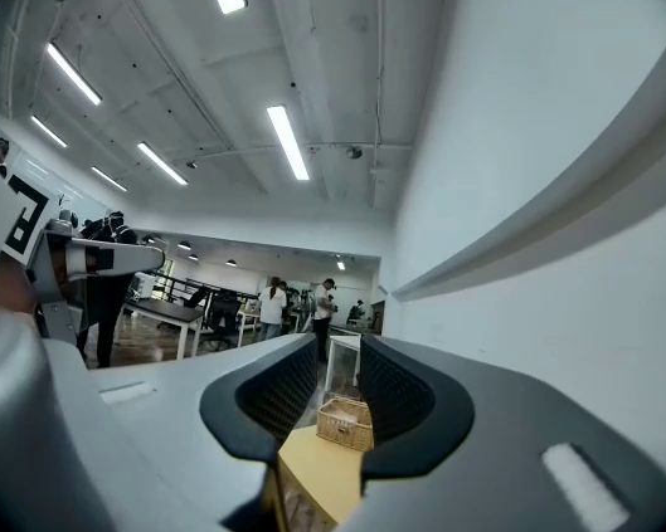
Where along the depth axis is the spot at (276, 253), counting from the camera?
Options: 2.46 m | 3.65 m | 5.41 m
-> 5.41 m
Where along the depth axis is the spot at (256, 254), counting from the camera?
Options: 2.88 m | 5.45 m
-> 5.45 m
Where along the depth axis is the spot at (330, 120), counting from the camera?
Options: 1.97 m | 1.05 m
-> 1.97 m
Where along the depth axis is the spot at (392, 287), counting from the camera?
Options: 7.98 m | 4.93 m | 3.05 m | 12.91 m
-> 3.05 m
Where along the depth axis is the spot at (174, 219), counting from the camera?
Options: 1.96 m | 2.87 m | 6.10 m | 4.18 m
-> 4.18 m
